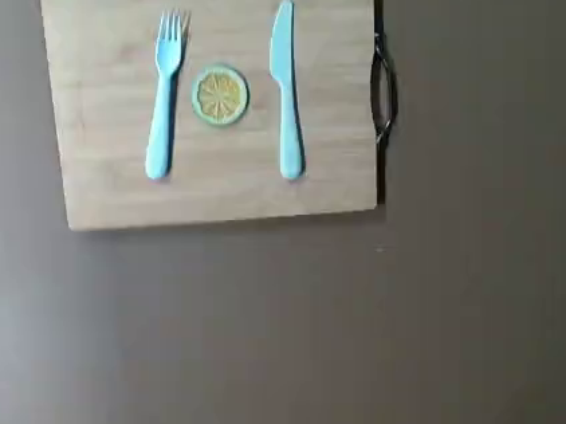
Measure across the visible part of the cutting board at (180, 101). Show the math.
Actual size ≈ 32.9 cm
Opposite edges: (54, 111), (369, 88)
Size in the image = √((369 − 54)² + (111 − 88)²) = 316 px
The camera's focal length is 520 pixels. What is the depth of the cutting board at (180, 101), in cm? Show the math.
Depth = focal length × actual size / size in the image = 520 × 32.9 / 316 = 54.1 cm
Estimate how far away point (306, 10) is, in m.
0.521
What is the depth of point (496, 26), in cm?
52.5
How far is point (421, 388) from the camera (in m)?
0.602
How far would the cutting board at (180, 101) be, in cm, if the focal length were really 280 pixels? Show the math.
Depth = focal length × actual size / size in the image = 280 × 32.9 / 316 = 29.2 cm
